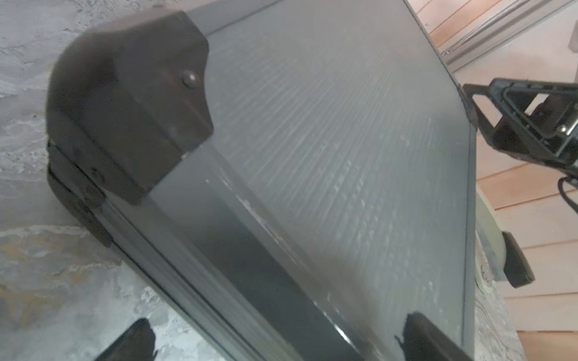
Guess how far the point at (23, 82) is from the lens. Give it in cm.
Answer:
That's 14.4 cm.
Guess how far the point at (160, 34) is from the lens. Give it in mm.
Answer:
Roughly 82 mm.
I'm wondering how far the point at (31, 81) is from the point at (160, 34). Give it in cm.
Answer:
I get 11.9 cm.
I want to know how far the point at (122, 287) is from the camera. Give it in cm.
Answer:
About 14.5 cm from the camera.
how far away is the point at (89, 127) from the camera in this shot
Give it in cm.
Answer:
The point at (89, 127) sits about 7.2 cm away.
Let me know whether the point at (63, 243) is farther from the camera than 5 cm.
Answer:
Yes.
